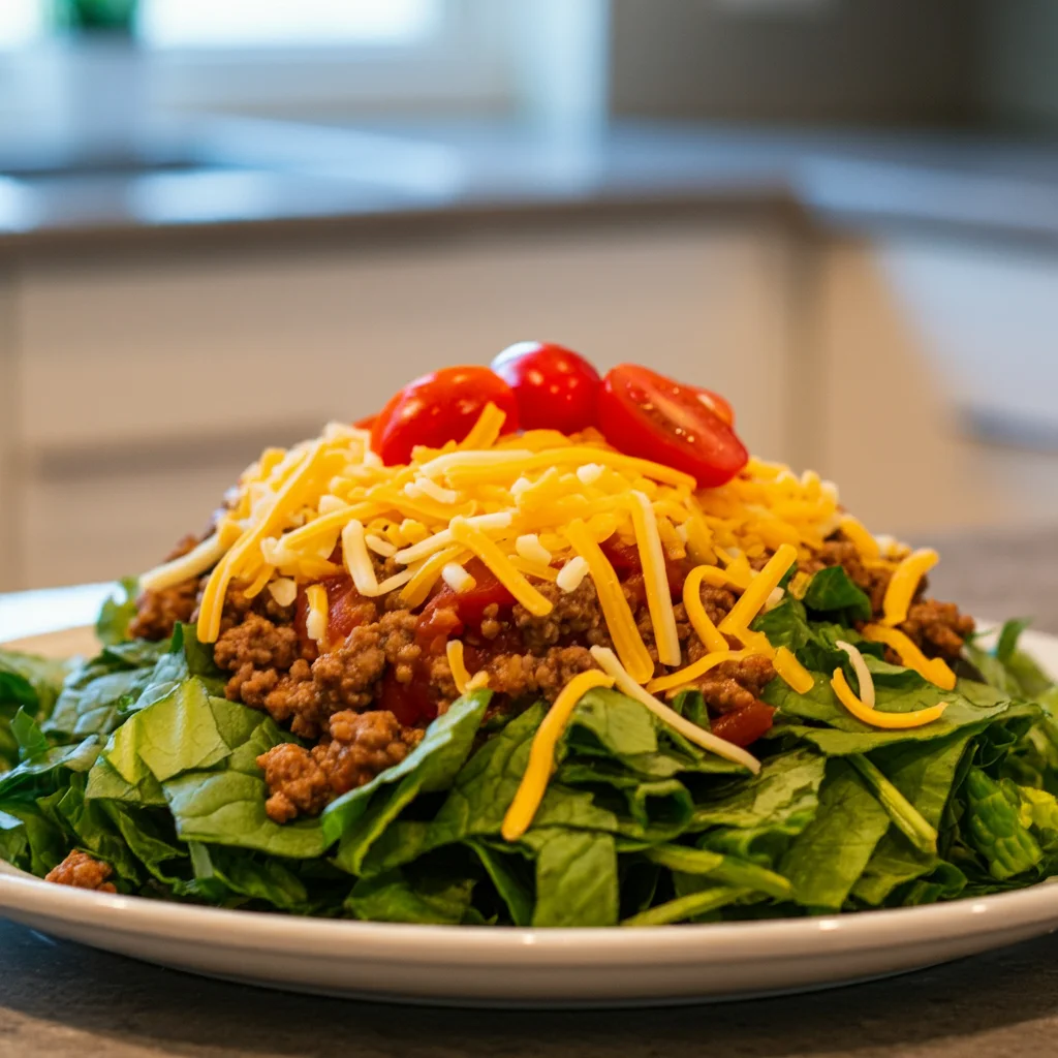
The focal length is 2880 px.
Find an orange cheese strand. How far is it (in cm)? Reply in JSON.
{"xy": [253, 540], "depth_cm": 59.2}
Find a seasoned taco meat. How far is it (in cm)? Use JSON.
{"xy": [83, 873], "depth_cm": 54.1}
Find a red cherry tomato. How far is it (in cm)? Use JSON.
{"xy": [667, 426], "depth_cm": 60.7}
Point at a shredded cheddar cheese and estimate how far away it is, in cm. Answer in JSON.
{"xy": [547, 753], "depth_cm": 52.7}
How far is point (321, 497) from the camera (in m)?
0.603
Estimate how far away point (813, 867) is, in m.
0.530
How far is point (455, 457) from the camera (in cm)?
59.1
